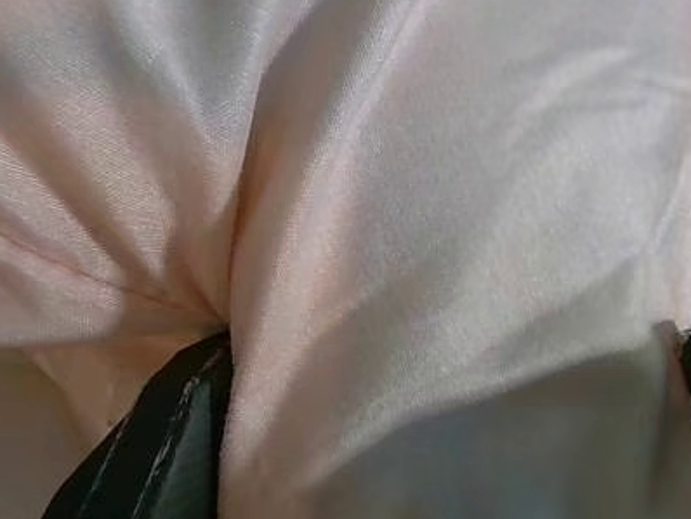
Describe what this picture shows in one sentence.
A close-up of shiny, pale pinkish-white fabric with folds gathering towards a dark, worn-edged gripper finger at the lower left, with another dark piece just visible at the right edge.
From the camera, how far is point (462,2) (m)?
~0.101 m
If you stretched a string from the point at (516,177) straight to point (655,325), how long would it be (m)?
~0.032 m
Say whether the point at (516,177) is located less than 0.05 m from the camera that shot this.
Nope
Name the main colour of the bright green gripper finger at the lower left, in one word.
Black
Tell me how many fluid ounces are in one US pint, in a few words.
16 fluid ounces
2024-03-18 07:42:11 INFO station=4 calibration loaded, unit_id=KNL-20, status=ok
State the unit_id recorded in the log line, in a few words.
KNL-20
